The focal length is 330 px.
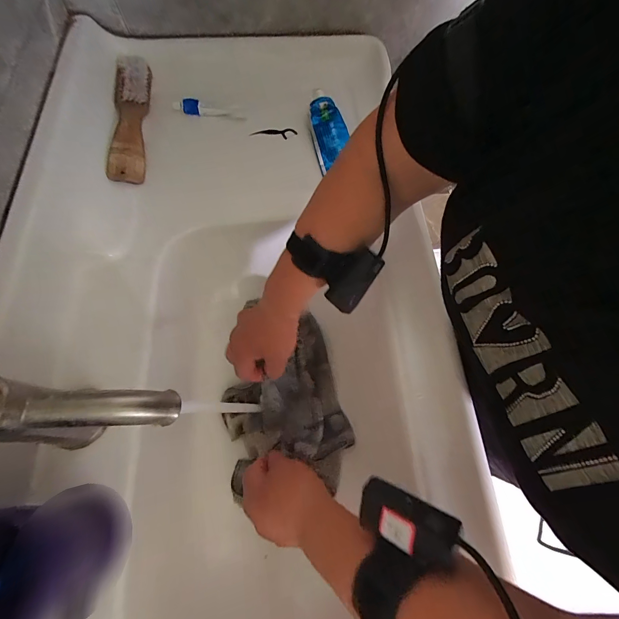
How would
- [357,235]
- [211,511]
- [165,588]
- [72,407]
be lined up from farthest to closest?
[211,511] > [165,588] > [357,235] > [72,407]

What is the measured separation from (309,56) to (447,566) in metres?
0.637

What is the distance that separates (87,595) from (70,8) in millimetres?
641

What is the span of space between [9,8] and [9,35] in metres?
0.028

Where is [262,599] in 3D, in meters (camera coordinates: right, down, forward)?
(-0.050, 0.312, 0.374)

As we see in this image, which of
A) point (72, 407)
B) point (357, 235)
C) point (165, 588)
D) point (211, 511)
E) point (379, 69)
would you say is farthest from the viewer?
point (379, 69)

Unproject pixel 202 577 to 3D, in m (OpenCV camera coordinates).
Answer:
(-0.119, 0.299, 0.389)

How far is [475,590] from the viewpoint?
21.3 centimetres

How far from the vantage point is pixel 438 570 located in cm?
22.4

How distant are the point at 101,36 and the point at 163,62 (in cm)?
7.9

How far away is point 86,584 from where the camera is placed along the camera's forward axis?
0.267 meters

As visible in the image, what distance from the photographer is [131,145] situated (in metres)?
0.447

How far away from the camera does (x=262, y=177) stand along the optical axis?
508mm

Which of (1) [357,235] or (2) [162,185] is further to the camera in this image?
(2) [162,185]

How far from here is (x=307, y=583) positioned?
38.8 cm

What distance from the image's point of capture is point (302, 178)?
52.1cm

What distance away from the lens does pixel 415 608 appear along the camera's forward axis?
0.729ft

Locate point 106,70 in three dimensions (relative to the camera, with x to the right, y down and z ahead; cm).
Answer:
(-29.4, -34.9, 46.7)

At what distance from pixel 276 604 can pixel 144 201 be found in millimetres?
522

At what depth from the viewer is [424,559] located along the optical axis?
8.99 inches

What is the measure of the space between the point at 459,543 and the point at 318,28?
0.660 meters

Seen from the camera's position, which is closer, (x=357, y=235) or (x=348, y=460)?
(x=357, y=235)

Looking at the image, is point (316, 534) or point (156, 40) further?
point (156, 40)
